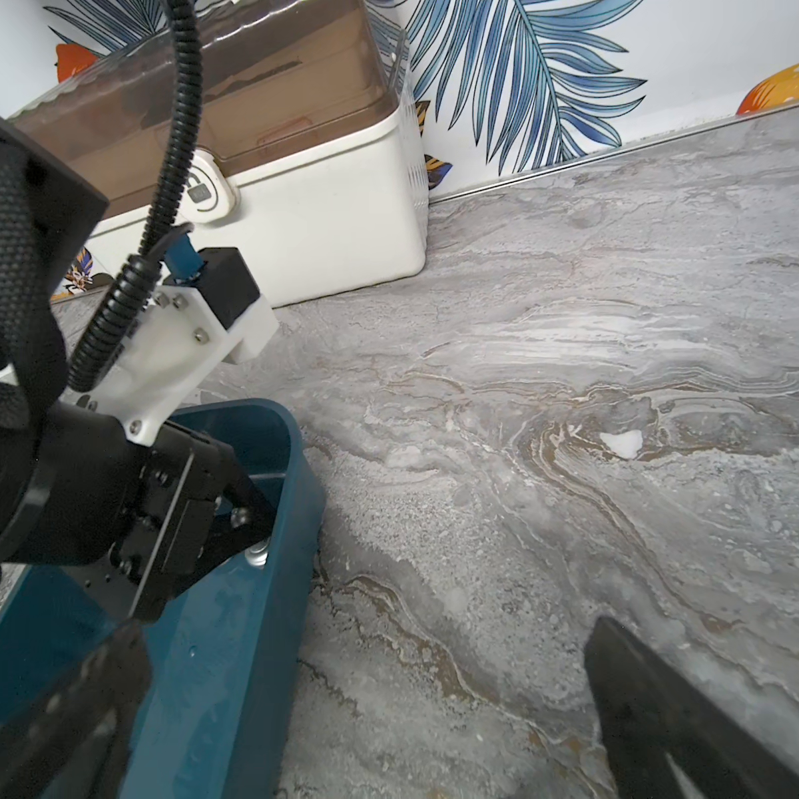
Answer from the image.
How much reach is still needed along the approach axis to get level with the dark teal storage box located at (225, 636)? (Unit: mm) 110 millimetres
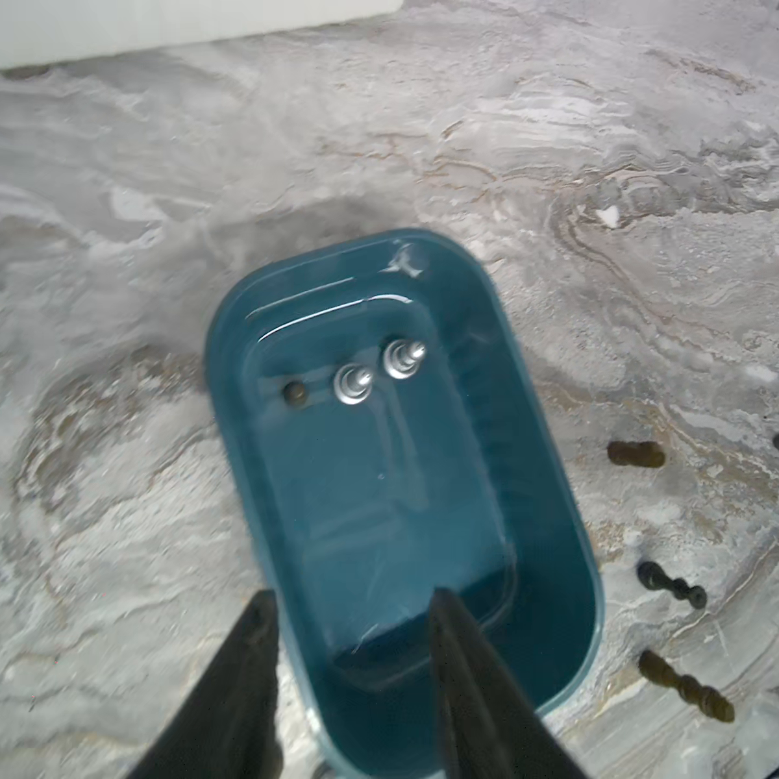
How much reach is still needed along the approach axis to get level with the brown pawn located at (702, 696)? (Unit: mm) 85 millimetres
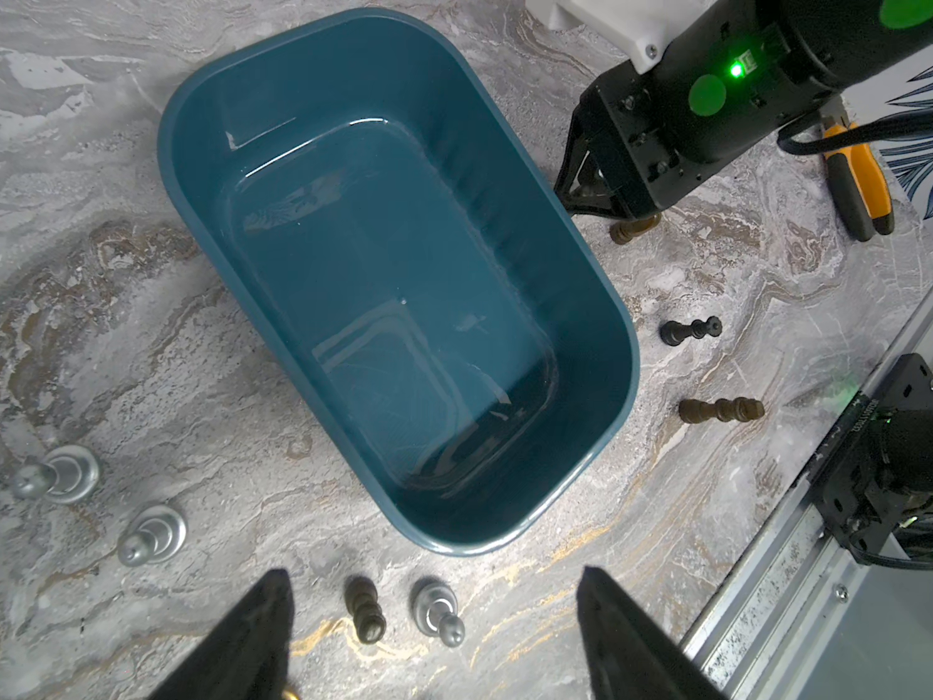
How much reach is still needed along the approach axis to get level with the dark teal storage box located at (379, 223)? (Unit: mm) 204 millimetres
